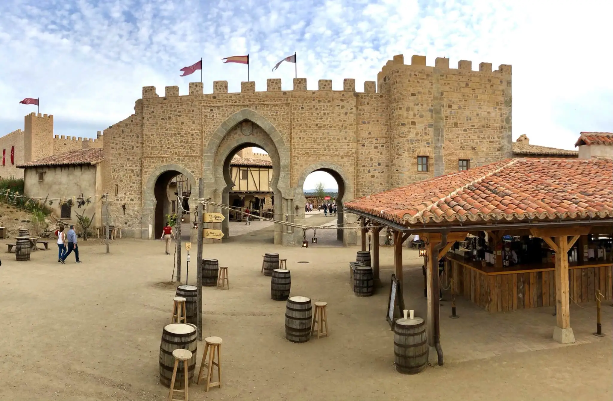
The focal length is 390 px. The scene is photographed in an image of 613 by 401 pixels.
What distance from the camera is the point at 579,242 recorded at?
10219mm

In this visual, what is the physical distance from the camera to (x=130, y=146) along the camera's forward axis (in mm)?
23781

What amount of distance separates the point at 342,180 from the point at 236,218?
2185cm

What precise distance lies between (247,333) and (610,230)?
9438 mm

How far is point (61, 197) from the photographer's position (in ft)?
82.0

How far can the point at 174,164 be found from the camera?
75.5 ft

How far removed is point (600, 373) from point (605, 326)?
259 centimetres

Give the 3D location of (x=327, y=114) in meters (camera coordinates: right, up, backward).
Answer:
(1.20, 4.86, -22.03)

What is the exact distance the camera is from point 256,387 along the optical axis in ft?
19.7

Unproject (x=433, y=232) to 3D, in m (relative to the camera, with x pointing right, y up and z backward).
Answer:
(2.24, -0.56, -6.88)

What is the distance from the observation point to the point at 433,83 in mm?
21500

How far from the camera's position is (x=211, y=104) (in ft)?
73.8

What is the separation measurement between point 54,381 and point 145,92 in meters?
20.3

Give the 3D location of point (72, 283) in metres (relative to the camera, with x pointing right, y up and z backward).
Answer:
(-7.21, -2.56, -12.09)

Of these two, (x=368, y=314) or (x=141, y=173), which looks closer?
(x=368, y=314)

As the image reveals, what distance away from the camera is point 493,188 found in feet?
27.2

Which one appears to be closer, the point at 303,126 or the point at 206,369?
the point at 206,369

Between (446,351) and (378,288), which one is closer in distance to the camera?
(446,351)

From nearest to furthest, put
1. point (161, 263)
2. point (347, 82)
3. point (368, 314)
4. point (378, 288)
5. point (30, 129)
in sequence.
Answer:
point (368, 314) → point (378, 288) → point (161, 263) → point (347, 82) → point (30, 129)

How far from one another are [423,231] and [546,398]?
292 cm

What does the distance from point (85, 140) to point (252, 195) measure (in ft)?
66.6

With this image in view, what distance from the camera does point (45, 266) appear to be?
48.1 feet

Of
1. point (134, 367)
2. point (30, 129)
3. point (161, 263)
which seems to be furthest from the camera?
point (30, 129)
